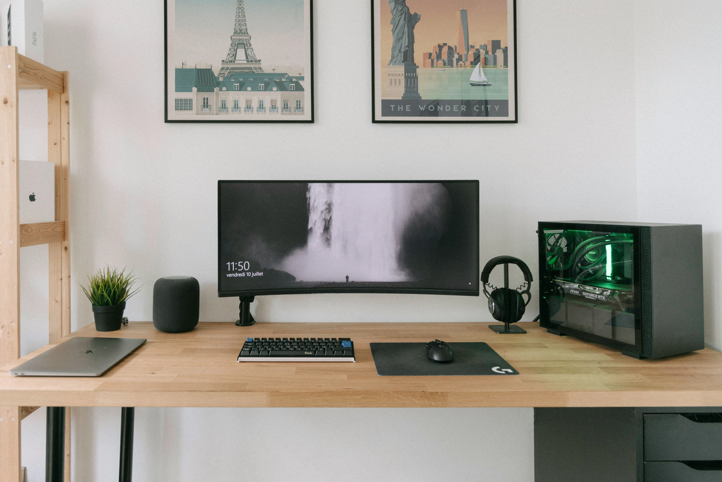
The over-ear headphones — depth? Approximately 1.47 metres
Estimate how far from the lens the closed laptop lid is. Approximately 1.20 metres
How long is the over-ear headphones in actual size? Approximately 0.20 metres
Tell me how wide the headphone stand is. Approximately 0.11 metres
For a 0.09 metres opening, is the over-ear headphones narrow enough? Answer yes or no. No
